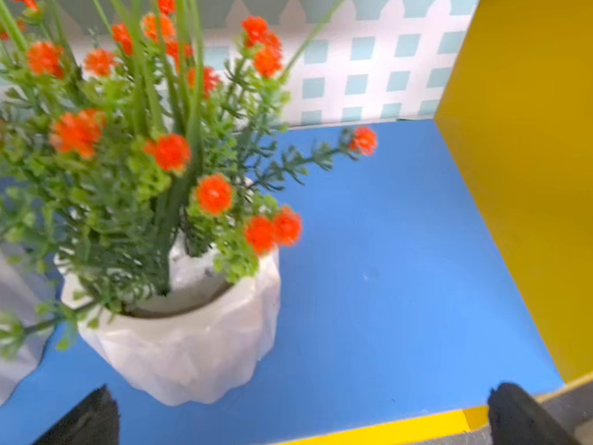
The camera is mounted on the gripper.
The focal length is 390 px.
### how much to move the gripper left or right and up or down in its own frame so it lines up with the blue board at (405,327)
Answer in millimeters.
60 millimeters to the right; 76 millimeters down

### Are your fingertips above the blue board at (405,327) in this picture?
no

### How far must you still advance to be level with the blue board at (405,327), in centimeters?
10.3 centimeters

